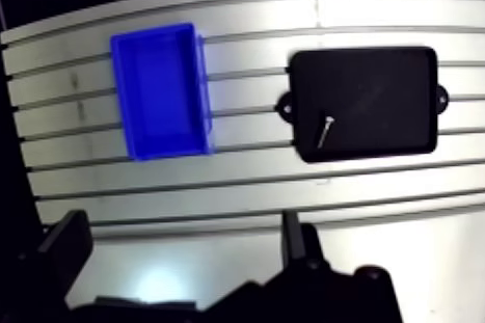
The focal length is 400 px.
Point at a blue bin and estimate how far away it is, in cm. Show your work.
Position in the image: (158, 53)
Edges: (118, 97), (206, 87)
Span in the image = √((206 - 118)² + (97 - 87)²) = 89 px
Actual span ≈ 10.8 cm
Distance from the camera = focal length · actual span / span in the image = 400 · 10.8 / 89 = 48.5 cm
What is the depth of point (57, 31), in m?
0.500
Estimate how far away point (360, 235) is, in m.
0.580
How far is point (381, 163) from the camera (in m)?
0.553
